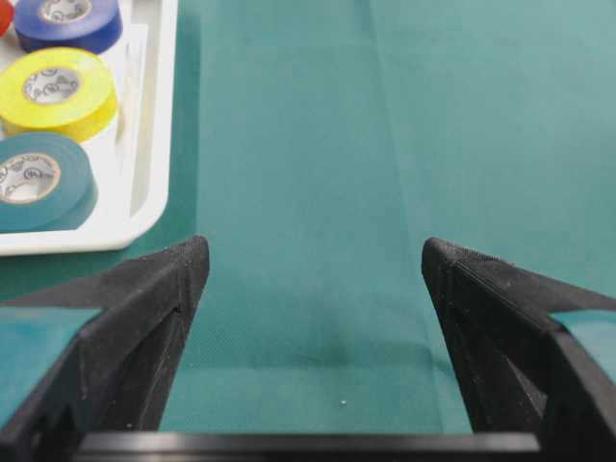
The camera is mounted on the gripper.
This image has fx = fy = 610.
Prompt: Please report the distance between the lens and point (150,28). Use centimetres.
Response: Approx. 45.8 cm

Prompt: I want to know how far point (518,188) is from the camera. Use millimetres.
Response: Approx. 380 mm

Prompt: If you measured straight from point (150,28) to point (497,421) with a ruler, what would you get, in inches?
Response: Approx. 16.3 in

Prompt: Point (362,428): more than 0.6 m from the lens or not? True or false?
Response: False

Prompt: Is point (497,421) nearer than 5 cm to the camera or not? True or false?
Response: False

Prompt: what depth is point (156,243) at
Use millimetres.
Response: Approx. 347 mm

